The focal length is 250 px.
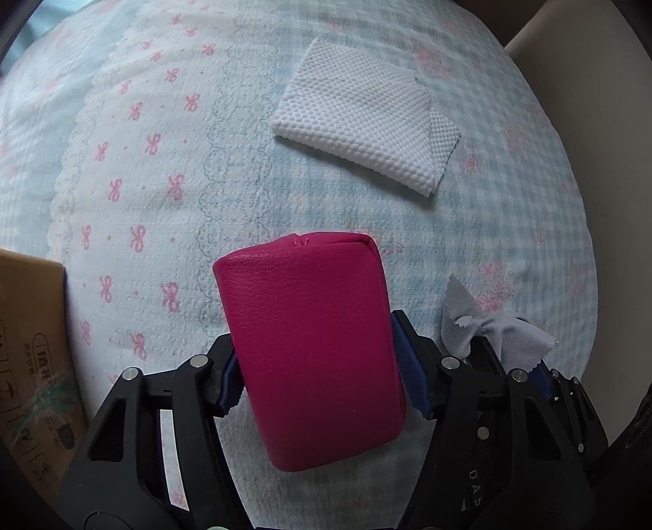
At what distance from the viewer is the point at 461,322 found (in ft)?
0.401

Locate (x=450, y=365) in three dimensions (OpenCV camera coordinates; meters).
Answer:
(0.042, 0.039, 0.071)

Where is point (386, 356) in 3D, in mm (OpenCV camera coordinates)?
(23, 41, 90)

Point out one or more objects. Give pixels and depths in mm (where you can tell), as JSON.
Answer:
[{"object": "cardboard box", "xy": [28, 346]}, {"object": "pink pouch", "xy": [313, 350], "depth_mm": 83}]

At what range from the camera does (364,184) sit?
0.136 meters

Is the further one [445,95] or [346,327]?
[445,95]

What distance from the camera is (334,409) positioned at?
0.080 metres

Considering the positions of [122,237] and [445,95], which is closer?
[122,237]

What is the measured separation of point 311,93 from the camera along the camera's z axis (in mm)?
133

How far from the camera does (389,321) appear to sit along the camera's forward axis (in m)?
0.097

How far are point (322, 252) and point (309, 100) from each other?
0.098 meters

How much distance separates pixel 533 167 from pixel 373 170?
18.5 centimetres

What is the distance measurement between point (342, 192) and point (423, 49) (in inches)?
7.49

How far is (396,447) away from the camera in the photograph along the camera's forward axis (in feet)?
0.382

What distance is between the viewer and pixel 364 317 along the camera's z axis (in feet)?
0.295

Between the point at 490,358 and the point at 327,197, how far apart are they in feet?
0.424

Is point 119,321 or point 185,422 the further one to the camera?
point 119,321

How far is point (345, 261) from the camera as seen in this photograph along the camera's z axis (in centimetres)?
9.3
